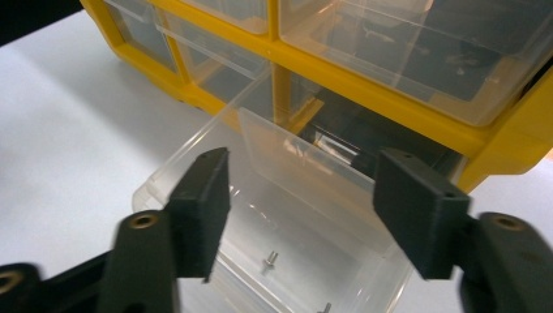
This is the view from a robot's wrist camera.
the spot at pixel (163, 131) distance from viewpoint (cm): 28.8
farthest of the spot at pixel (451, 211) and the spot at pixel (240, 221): spot at pixel (240, 221)
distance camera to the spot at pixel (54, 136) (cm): 28.9
